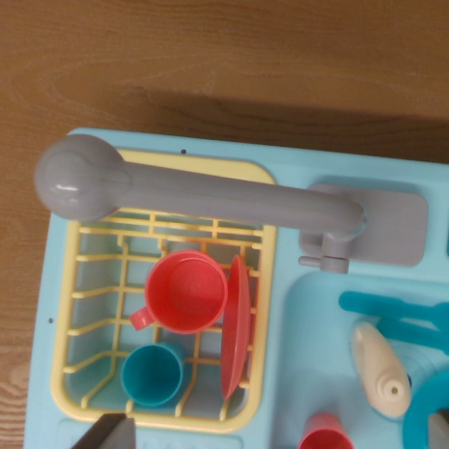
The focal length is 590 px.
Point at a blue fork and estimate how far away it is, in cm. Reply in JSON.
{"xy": [416, 312], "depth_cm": 46.5}
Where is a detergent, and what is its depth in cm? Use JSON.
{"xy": [381, 369], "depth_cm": 37.8}
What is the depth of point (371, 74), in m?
0.51
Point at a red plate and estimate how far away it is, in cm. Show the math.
Pixel: (235, 323)
Opposite edges: (231, 395), (241, 257)
Size in pixels = √((241 − 231)² + (395 − 257)²) = 138 px
Physical size ≈ 9.0 cm
Distance from the camera = focal length × physical size / size in pixels = 590 × 9.0 / 138 = 38.5 cm
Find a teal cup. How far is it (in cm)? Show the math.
Pixel: (153, 375)
Opposite edges: (131, 352), (174, 395)
Size in pixels = √((174 − 131)² + (395 − 352)²) = 61 px
Physical size ≈ 4.2 cm
Distance from the camera = focal length × physical size / size in pixels = 590 × 4.2 / 61 = 40.6 cm
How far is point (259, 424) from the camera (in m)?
0.41
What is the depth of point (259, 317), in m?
0.40
